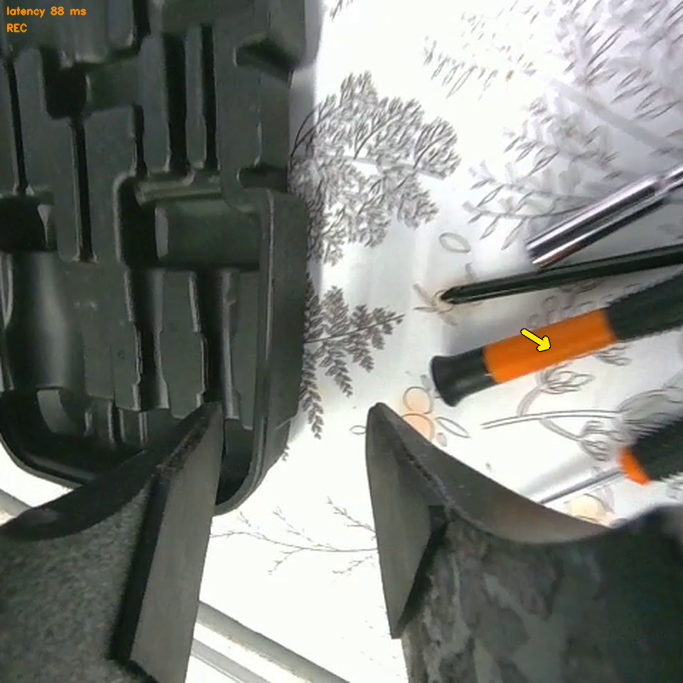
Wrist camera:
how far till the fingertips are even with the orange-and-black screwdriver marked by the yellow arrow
1.3 cm

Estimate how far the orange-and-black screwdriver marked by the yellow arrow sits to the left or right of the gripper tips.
Right 6.7 cm

